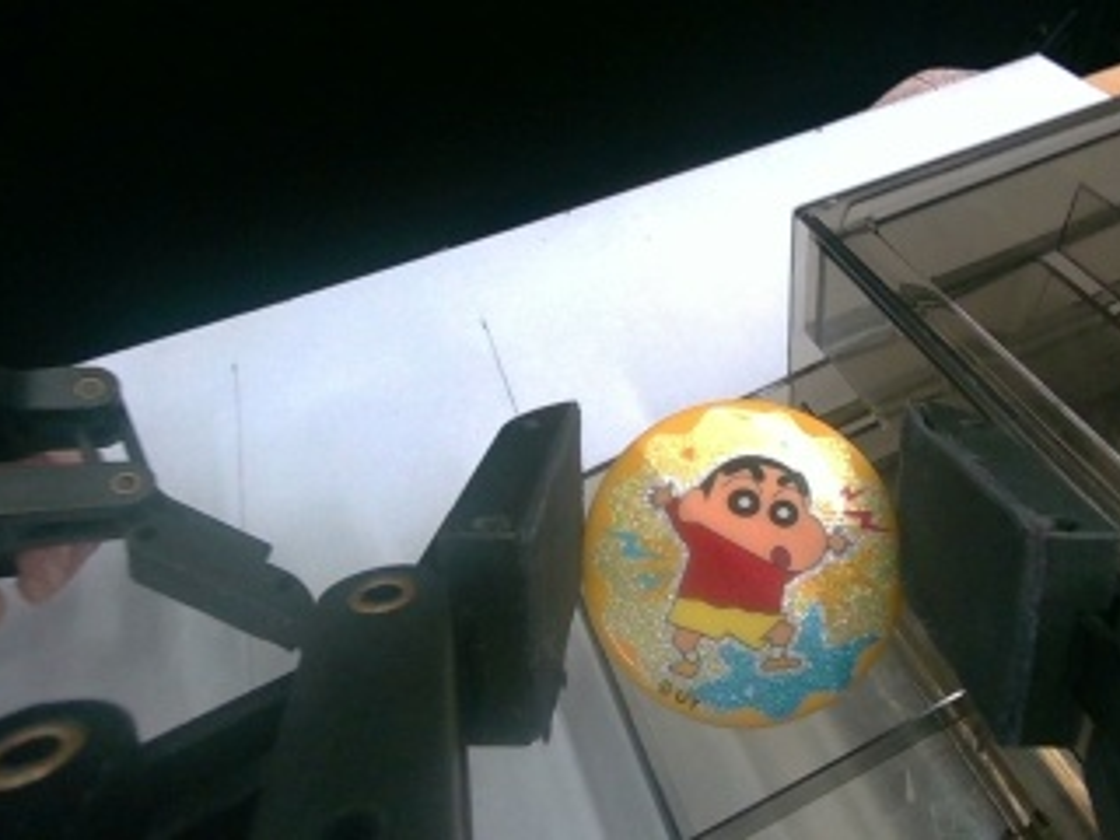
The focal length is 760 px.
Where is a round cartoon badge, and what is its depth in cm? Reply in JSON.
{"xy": [740, 551], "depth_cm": 8.3}
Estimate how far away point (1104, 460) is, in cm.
10.5
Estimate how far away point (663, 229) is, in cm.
32.2
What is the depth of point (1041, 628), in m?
0.07
